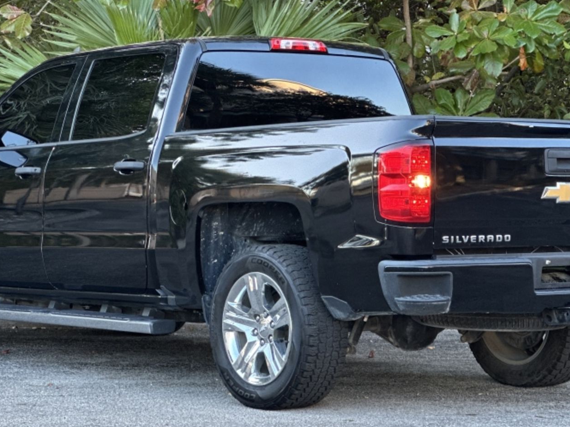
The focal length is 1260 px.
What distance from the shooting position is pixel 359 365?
304 inches

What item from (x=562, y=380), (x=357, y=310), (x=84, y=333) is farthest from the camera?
(x=84, y=333)

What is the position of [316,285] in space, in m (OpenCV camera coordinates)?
(0.14, 0.32, 5.66)

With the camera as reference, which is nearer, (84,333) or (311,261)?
(311,261)

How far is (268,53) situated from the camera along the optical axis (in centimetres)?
679

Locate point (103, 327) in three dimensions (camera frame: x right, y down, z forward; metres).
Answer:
(-0.95, 0.60, 6.62)

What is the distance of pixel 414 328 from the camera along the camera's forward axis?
6084 mm

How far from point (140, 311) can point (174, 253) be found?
0.75m

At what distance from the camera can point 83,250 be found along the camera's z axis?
6.81 metres

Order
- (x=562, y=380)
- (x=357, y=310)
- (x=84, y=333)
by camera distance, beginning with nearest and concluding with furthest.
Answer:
(x=357, y=310), (x=562, y=380), (x=84, y=333)

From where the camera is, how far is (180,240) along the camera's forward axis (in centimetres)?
626

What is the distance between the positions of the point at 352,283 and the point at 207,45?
1804mm

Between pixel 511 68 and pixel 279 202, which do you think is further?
pixel 511 68

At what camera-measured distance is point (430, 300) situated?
525 cm

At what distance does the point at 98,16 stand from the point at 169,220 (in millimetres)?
3714

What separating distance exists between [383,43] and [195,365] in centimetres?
432

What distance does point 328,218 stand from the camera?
551 centimetres

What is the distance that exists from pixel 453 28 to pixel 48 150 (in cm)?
352

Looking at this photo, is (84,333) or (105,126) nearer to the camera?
(105,126)

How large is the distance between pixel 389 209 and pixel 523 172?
2.17 feet

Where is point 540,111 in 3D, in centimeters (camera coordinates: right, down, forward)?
(225, -90, 1109)

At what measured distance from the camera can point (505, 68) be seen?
10.9m

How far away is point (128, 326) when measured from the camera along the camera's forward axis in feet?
21.2
